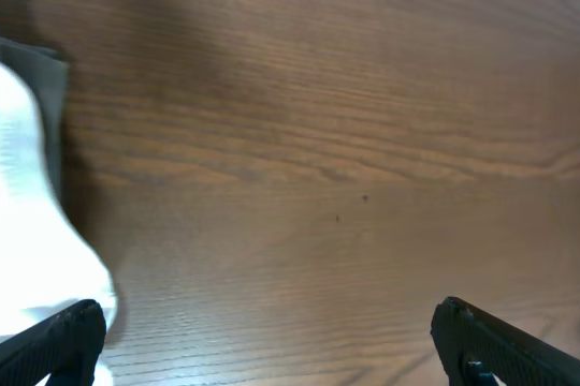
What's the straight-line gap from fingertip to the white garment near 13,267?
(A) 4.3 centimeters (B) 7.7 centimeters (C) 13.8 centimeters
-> (C)
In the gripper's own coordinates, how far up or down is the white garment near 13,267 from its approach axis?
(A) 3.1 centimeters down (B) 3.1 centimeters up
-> (A)
